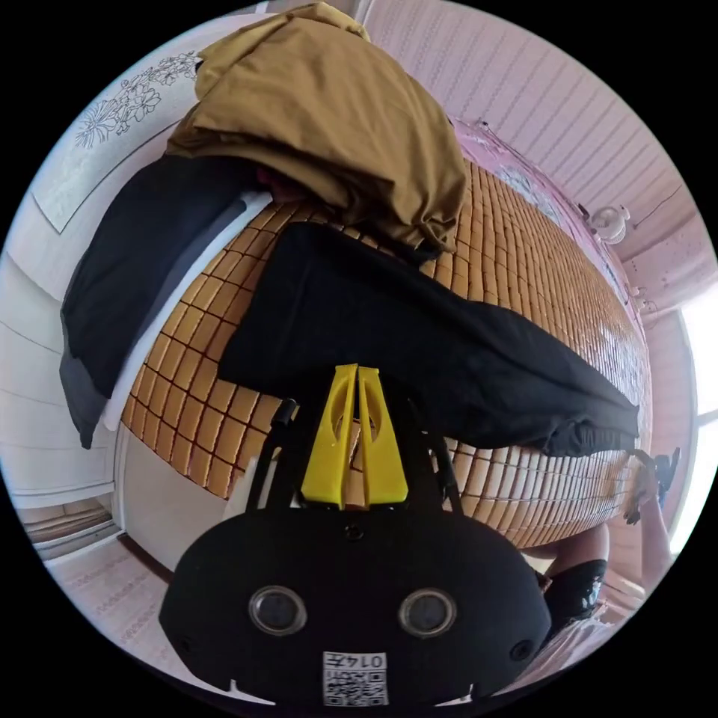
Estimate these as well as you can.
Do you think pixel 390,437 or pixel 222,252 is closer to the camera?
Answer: Pixel 390,437
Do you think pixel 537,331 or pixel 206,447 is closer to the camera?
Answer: Pixel 206,447
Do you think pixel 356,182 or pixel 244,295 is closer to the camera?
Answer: Pixel 356,182
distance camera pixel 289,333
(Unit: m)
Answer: Approx. 0.182 m
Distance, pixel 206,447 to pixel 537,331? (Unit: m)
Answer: Approx. 0.409 m
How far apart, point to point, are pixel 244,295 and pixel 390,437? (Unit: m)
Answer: Approx. 0.197 m
